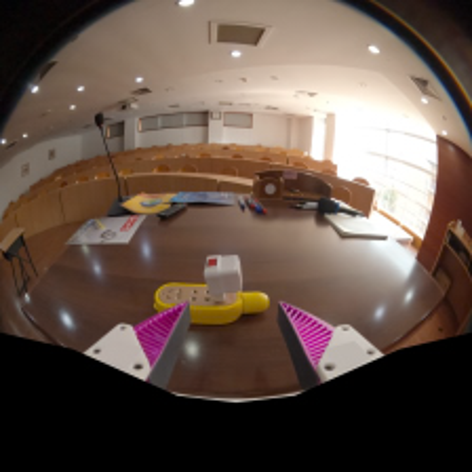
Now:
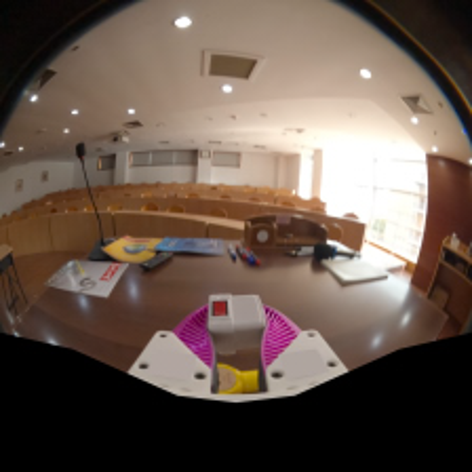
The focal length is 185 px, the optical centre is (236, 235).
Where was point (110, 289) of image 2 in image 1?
[130, 237]
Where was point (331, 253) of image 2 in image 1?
[334, 209]
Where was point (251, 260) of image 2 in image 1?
[259, 209]
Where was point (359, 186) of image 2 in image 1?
[371, 154]
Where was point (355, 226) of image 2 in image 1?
[364, 191]
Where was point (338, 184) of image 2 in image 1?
[350, 149]
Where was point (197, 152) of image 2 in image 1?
[207, 114]
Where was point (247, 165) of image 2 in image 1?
[259, 125]
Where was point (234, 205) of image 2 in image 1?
[246, 164]
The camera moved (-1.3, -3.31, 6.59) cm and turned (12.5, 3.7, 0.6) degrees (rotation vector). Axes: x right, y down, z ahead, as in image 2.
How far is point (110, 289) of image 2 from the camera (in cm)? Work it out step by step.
In image 1: (130, 237)
Lens distortion: too large to triangulate
Estimated depth: about 39.3 cm
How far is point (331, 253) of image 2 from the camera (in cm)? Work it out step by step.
In image 1: (334, 209)
Lens distortion: too large to triangulate
Estimated depth: about 69.8 cm
